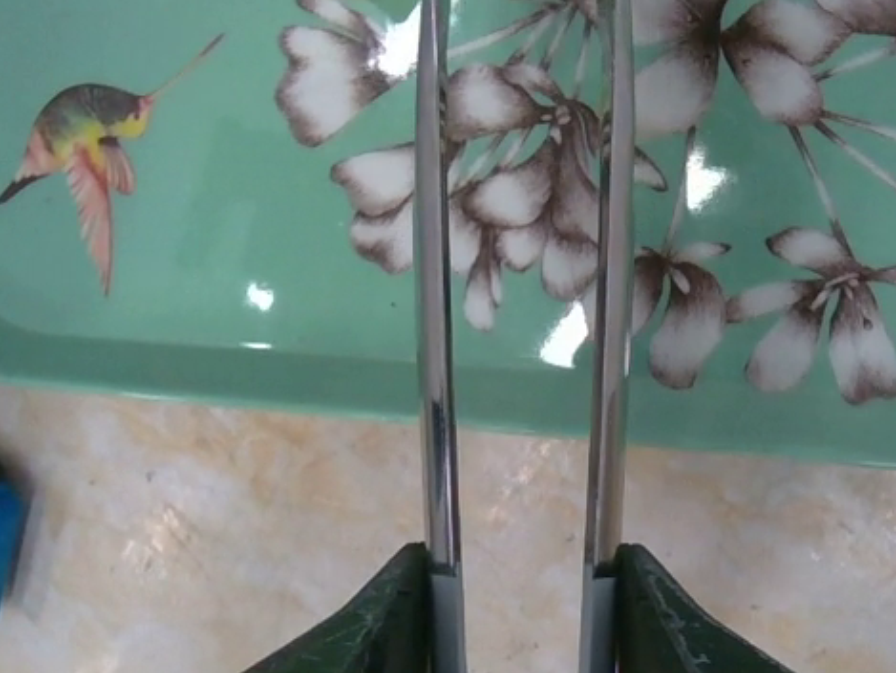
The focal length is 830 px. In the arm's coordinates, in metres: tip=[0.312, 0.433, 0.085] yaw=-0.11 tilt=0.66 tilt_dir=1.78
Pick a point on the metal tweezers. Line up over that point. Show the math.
Metal tweezers: pixel (598, 660)
Going straight down, the gripper lands at: (592, 466)
Gap right in the picture ≈ 0.016 m
Gap up in the picture ≈ -0.009 m
Picture right, in the arm's axes = (cos(yaw), sin(yaw)) = (cos(-0.11), sin(-0.11)) = (0.994, -0.110)
Picture up, in the arm's axes = (-sin(yaw), cos(yaw)) = (0.110, 0.994)
Move = gap right · picture right + gap up · picture up = 0.016 · (0.994, -0.110) + (-0.009) · (0.110, 0.994) = (0.015, -0.011) m
Target = tip + move = (0.312, 0.433) + (0.015, -0.011) = (0.327, 0.422) m
Length of the move = √(0.015² + (-0.011)²) = 0.019 m
Lined up already (within 0.02 m)? 0.019 < 0.02, so yes
